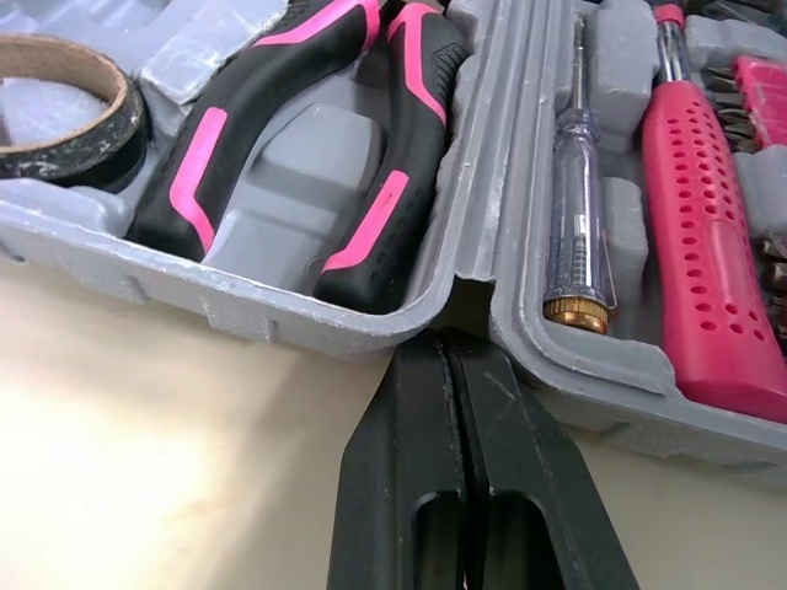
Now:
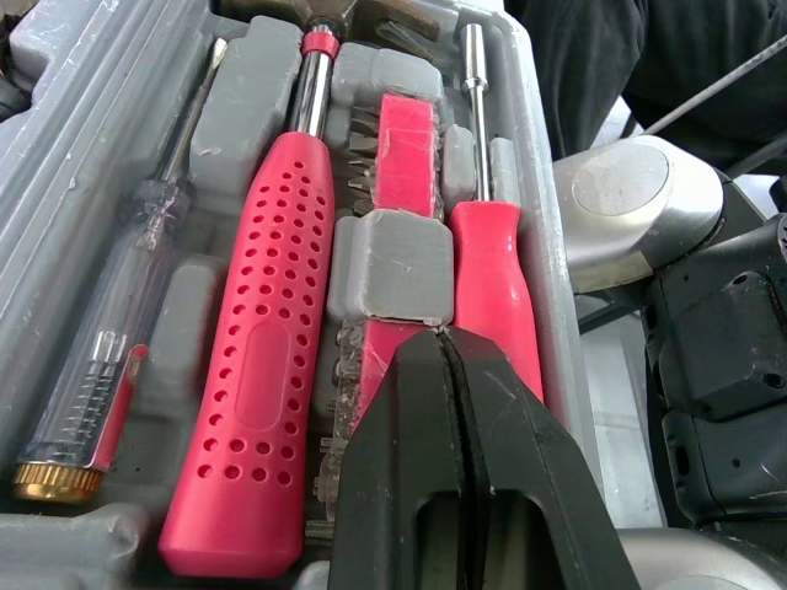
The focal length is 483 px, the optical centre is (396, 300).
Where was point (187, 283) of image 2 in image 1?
[622, 190]
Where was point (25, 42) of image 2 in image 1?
[461, 8]
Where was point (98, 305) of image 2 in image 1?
[571, 193]
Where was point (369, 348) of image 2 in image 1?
out of view
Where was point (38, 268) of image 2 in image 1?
[535, 155]
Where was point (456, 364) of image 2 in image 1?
on the gripper
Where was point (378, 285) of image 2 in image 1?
out of view
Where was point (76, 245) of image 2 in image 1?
[548, 145]
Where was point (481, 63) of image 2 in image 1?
out of view
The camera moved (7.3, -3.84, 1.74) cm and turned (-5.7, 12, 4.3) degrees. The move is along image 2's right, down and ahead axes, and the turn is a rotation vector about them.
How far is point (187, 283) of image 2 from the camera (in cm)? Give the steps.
Same point in image 1: (622, 190)
Lens distortion: small
Corrected for the turn = (622, 190) rotated by (5.7, -12, -4.3) degrees = (503, 135)
Disparity in x = 503 - 187 = 316 px
Pixels from centre = 503 - 396 = 107 px
Depth = (focal length × move right - pixels from centre × move ahead) / disparity = (483 × 7.3 - 107 × 1.74) / 316 = (3525.9 - 186.18) / 316 = 3339.72 / 316 = 10.6 cm
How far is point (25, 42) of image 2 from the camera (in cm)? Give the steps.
Same point in image 1: (461, 8)
Lens distortion: small
Corrected for the turn = (461, 8) rotated by (5.7, -12, -4.3) degrees = (335, -62)
Disparity in x = 335 - 25 = 310 px
Pixels from centre = 335 - 396 = -61 px
Depth = (focal length × move right - pixels from centre × move ahead) / disparity = (483 × 7.3 - (-61) × 1.74) / 310 = (3525.9 - (-106.14)) / 310 = 3632.04 / 310 = 11.7 cm
